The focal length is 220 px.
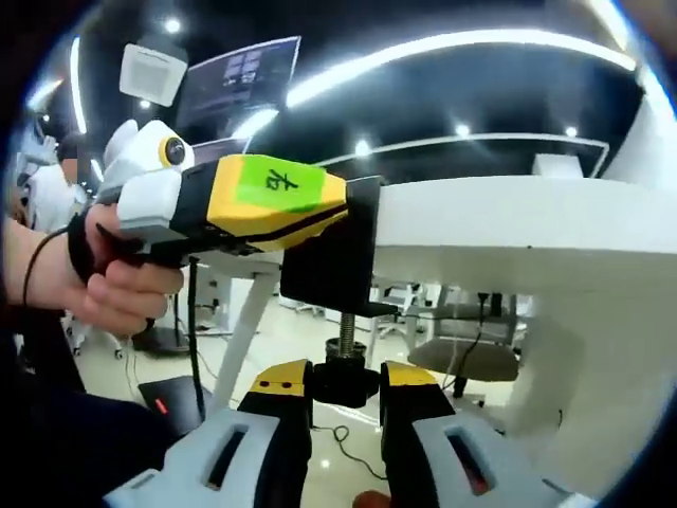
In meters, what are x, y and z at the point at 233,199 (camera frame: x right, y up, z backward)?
(-0.038, 0.018, -0.064)

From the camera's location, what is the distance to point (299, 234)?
89mm

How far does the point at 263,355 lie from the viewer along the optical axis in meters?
1.625

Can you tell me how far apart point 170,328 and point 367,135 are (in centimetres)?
354.5

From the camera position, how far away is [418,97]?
7.308 ft

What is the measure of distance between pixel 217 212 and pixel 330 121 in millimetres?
3482

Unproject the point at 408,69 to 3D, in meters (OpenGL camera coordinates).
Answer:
(0.659, 2.084, -1.806)

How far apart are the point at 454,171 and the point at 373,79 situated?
2340 mm

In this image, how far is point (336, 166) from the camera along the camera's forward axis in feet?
13.495

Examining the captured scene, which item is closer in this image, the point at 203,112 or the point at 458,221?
the point at 458,221

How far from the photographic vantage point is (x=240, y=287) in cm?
188.4

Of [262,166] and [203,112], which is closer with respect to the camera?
[262,166]

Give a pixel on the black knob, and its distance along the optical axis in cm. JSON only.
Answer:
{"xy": [344, 381], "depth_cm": 9.4}

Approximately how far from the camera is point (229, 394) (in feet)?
1.606

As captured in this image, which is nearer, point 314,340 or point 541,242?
point 541,242

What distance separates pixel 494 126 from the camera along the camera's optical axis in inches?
88.89

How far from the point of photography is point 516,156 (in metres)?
2.625

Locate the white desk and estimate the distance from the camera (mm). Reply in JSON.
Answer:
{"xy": [508, 217], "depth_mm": 55}

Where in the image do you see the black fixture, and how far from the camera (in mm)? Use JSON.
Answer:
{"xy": [330, 259], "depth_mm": 89}

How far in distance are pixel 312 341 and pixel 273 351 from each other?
55.6 cm
